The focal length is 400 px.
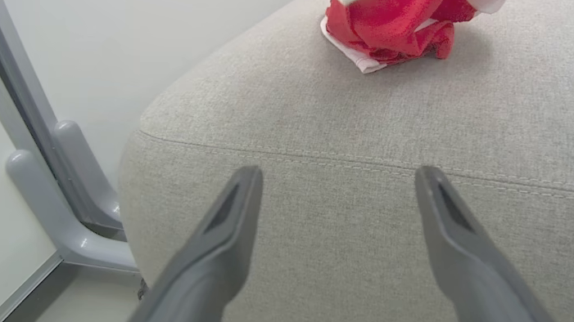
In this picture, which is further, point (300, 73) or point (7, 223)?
point (7, 223)

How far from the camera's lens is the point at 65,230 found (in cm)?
64.8

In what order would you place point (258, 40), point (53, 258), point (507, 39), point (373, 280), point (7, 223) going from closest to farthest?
point (373, 280) → point (507, 39) → point (258, 40) → point (7, 223) → point (53, 258)

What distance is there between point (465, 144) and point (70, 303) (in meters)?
0.652

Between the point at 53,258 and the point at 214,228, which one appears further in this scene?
the point at 53,258

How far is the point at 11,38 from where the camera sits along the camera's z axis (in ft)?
1.817

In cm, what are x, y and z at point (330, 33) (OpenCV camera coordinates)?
(4.3, -12.3, 38.2)

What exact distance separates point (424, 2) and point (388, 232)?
17.6cm

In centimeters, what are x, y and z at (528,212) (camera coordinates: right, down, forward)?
(15.1, 3.3, 23.1)

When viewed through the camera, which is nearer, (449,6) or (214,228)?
(214,228)

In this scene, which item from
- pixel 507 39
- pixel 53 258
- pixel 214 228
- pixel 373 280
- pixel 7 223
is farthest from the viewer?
pixel 53 258

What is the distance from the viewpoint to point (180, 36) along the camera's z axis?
85.4 cm

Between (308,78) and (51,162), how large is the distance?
0.461 meters

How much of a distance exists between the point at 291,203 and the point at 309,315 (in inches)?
4.31

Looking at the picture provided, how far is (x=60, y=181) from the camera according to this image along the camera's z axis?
25.70 inches

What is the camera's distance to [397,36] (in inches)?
11.81

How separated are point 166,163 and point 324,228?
149mm

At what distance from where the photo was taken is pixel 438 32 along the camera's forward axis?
31.8 cm

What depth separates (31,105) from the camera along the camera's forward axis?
23.39 inches

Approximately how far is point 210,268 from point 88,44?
675 millimetres

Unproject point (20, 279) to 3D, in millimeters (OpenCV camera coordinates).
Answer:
(-362, 163, 603)

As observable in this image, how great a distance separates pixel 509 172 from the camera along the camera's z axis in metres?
0.240

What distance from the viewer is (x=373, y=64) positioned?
0.333 metres
